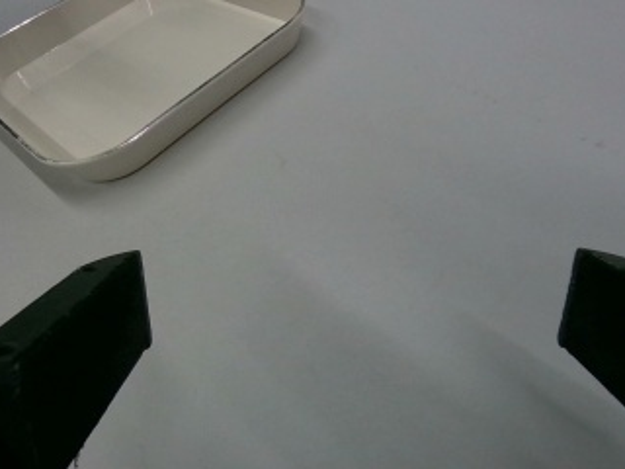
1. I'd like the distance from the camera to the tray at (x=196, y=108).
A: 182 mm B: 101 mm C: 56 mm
A
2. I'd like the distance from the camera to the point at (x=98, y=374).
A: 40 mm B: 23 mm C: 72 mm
C
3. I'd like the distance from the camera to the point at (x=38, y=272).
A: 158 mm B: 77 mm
A
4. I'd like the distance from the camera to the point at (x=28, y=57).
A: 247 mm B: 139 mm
A
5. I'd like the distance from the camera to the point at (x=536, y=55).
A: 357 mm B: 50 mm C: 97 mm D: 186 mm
D
